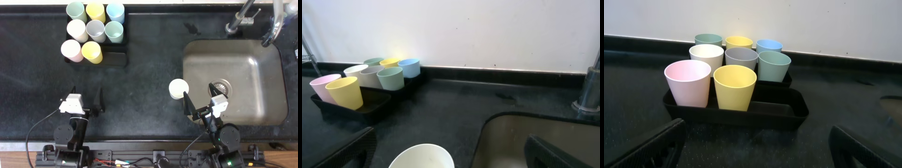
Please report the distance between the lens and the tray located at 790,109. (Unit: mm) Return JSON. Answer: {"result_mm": 329}
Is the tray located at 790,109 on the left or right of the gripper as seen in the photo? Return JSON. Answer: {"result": "right"}
